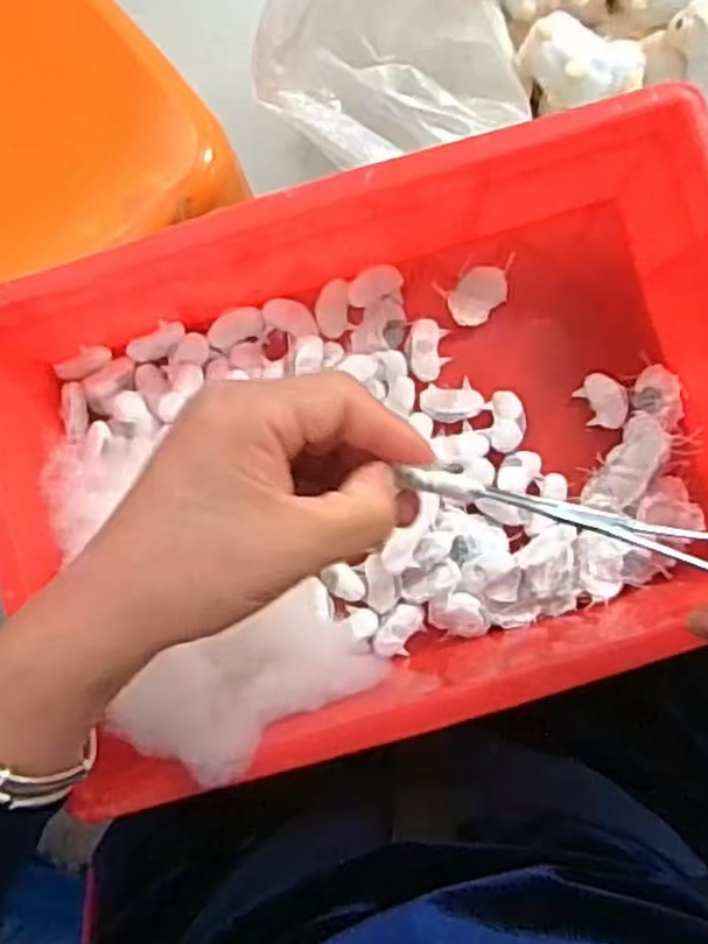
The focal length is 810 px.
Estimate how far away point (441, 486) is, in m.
0.292
